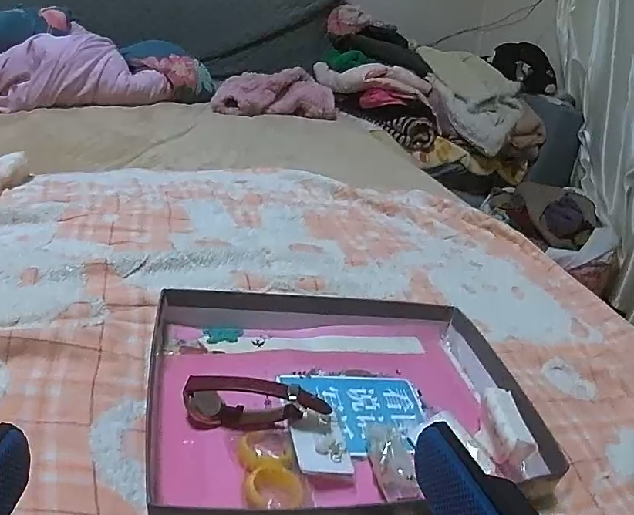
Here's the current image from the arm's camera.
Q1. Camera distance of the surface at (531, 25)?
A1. Somewhere near 197.6 centimeters.

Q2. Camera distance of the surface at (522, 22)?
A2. Somewhere near 201.6 centimeters.

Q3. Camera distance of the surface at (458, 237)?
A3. Somewhere near 79.5 centimeters.

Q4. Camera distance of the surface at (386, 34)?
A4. Somewhere near 198.1 centimeters.

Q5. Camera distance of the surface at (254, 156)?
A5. Somewhere near 101.5 centimeters.

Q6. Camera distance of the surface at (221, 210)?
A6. Somewhere near 68.9 centimeters.

